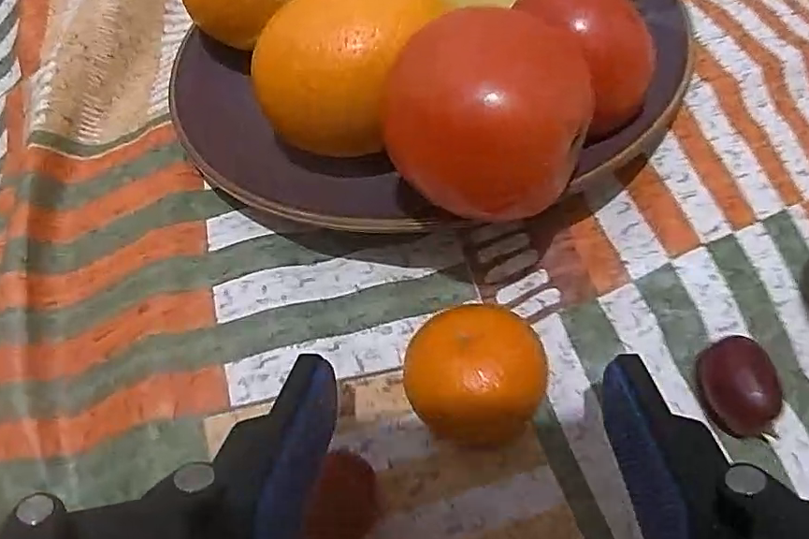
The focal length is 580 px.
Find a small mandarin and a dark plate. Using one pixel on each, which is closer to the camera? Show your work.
Small mandarin: pixel (475, 371), depth ≈ 12.6 cm
Dark plate: pixel (246, 142), depth ≈ 17.6 cm
Depths: 12.6 < 17.6
Answer: small mandarin
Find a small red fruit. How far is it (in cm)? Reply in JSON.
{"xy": [339, 502], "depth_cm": 11.8}
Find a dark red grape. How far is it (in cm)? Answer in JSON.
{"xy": [742, 386], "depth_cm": 12.7}
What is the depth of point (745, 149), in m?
0.176
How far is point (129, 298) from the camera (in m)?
0.152
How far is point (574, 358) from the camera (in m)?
0.149
